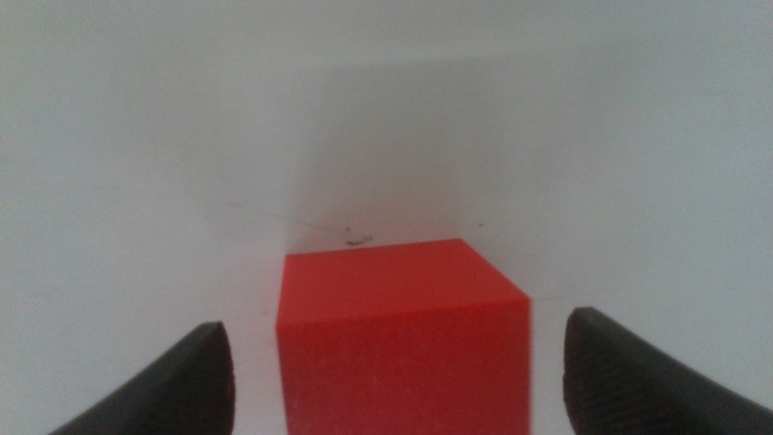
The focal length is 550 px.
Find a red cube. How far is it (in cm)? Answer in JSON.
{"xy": [404, 320], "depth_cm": 10.3}
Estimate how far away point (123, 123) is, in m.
0.130
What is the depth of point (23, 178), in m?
0.129
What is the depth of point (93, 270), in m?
0.135
